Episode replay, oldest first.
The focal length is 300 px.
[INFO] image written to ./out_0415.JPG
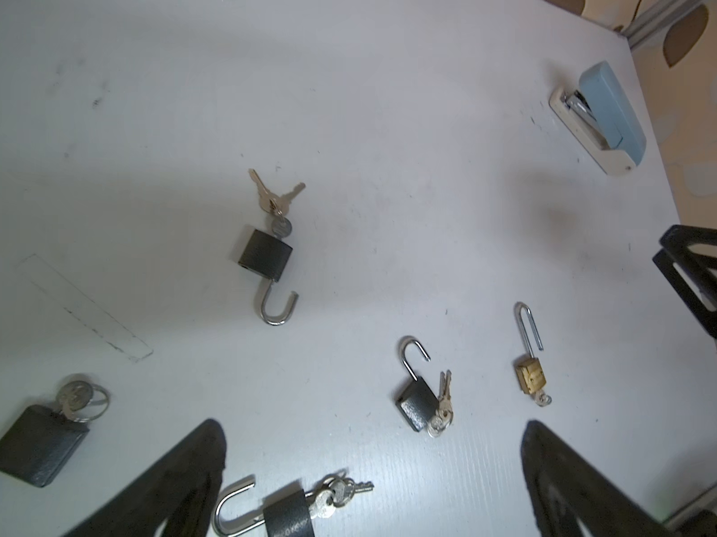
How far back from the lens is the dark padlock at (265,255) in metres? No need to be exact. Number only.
0.23
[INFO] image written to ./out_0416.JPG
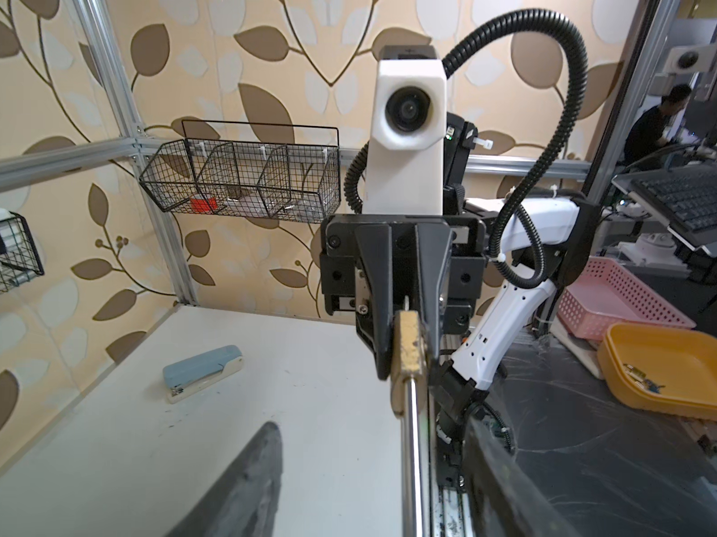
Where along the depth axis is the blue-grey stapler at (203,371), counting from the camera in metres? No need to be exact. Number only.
0.64
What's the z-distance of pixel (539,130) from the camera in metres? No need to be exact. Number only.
0.58
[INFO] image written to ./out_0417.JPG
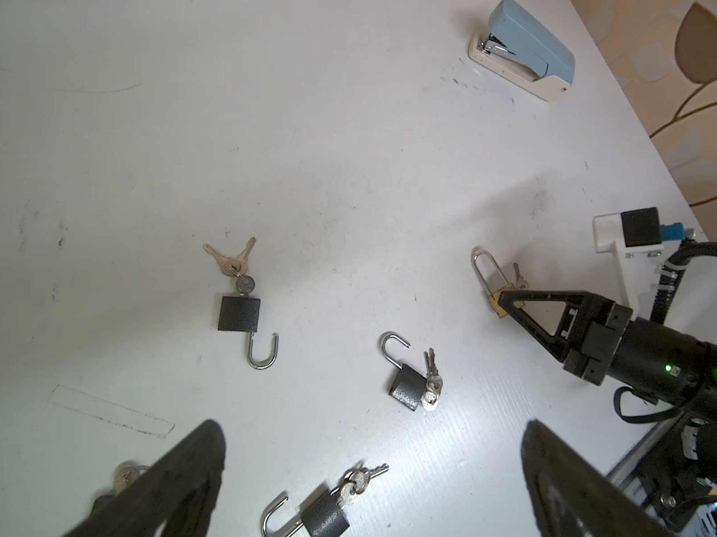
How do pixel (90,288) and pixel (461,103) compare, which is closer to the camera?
pixel (90,288)
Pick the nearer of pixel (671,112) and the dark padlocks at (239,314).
dark padlocks at (239,314)
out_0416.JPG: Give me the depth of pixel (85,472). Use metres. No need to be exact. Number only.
0.53
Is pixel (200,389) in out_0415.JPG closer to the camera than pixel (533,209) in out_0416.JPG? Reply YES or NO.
YES
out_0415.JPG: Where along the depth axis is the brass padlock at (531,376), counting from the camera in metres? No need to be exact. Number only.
0.30
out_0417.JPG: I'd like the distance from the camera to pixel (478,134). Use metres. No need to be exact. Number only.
0.39
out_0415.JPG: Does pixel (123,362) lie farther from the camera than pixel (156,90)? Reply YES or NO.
NO
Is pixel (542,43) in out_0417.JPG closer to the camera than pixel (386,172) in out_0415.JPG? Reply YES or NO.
NO
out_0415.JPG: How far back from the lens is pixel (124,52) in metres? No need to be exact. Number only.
0.24
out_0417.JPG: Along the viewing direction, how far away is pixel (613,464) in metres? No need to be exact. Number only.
0.32
